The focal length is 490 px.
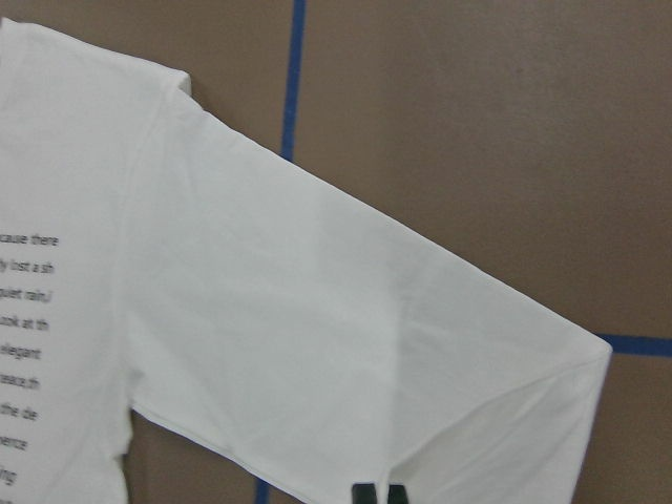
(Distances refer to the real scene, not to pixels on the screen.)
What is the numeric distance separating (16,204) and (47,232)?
0.154ft

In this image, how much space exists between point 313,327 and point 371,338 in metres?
0.040

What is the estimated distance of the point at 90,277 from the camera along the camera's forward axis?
0.375 metres

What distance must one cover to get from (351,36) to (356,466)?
0.290 metres

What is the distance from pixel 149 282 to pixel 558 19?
33.3cm

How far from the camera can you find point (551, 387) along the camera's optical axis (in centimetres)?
26.2

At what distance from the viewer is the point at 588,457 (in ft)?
0.875

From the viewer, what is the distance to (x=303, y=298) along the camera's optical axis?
1.062ft

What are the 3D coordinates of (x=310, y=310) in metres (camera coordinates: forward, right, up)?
(0.320, -0.018, -0.039)

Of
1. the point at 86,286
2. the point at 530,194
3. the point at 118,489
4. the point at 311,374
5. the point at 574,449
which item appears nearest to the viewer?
the point at 574,449

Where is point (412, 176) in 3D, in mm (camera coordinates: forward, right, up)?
(319, 49, 48)

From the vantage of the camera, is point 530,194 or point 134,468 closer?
point 530,194

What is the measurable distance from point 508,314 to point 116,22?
39.3 cm

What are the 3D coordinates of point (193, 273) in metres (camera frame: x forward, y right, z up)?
(0.356, -0.105, -0.017)

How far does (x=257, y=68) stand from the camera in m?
0.365

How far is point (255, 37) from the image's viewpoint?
14.57 inches

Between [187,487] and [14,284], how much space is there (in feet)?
0.730

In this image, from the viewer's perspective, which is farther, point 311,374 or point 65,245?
point 65,245

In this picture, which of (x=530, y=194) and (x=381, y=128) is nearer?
(x=530, y=194)

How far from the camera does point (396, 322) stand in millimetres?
301

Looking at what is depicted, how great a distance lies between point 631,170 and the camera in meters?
0.281

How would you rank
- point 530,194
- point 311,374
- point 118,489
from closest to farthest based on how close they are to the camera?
point 530,194 < point 311,374 < point 118,489

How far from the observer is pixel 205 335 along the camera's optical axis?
1.134ft
